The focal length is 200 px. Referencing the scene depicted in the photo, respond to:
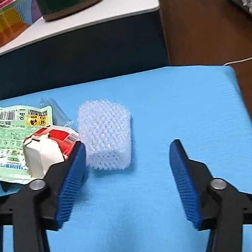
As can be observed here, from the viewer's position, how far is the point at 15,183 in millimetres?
229

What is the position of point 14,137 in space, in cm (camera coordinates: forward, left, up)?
(24.9, 15.1, -2.0)

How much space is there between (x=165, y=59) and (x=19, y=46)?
25.3cm

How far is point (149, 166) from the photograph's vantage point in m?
0.205

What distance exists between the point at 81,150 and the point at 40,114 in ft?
0.642

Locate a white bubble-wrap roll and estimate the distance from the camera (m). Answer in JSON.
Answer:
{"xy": [106, 136], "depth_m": 0.201}

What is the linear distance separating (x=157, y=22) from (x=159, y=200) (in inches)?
9.06

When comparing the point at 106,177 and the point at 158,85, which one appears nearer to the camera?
the point at 106,177

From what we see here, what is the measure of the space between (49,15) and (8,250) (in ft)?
1.314

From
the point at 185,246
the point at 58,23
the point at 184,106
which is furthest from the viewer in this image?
the point at 58,23

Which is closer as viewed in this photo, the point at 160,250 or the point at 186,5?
the point at 160,250

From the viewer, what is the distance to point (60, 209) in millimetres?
73

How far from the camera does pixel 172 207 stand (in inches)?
6.67

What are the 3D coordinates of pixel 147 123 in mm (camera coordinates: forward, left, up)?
(243, -25, 3)

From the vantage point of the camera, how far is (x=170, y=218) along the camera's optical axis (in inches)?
6.43

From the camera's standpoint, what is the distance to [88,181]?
211mm

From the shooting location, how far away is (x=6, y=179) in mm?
208

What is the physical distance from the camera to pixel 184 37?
39.86 inches
